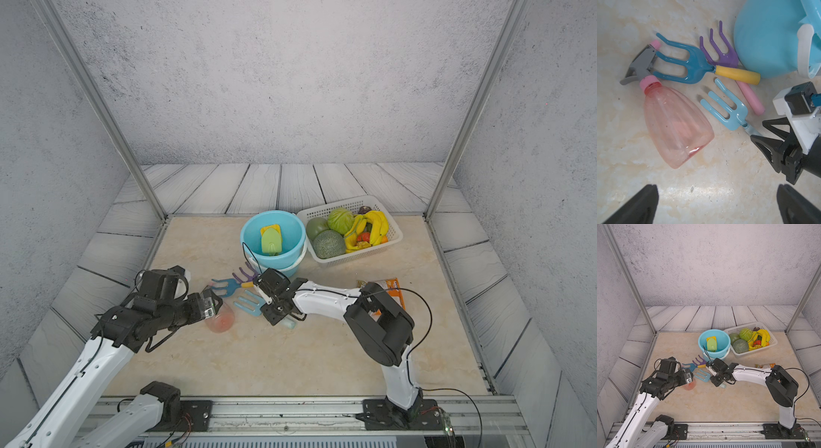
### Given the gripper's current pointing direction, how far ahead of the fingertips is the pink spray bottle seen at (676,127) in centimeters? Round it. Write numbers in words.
Nine centimetres

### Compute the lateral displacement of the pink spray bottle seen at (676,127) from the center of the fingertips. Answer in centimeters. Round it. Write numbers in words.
Five centimetres to the left

